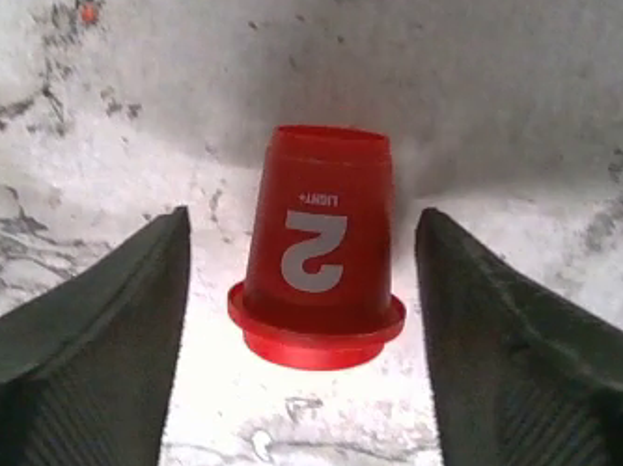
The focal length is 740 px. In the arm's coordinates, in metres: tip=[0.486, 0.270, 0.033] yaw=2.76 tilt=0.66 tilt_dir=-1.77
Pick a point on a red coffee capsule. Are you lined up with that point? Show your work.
Red coffee capsule: pixel (312, 306)
Where the gripper would land, going straight down: (285, 232)
Offset right in the picture ≈ 0.008 m
Offset up in the picture ≈ -0.009 m
Picture right, in the arm's axes = (cos(yaw), sin(yaw)) = (cos(2.76), sin(2.76)) = (-0.928, 0.372)
Picture up, in the arm's axes = (-sin(yaw), cos(yaw)) = (-0.372, -0.928)
Move = offset right × picture right + offset up × picture up = 0.008 × (-0.928, 0.372) + (-0.009) × (-0.372, -0.928) = (-0.004, 0.011) m
Goal = tip + move = (0.486, 0.270) + (-0.004, 0.011) = (0.482, 0.281) m
Distance to move = √((-0.004)² + 0.011²) = 0.012 m
Lined up (within 0.02 m)? 0.012 < 0.02, so yes
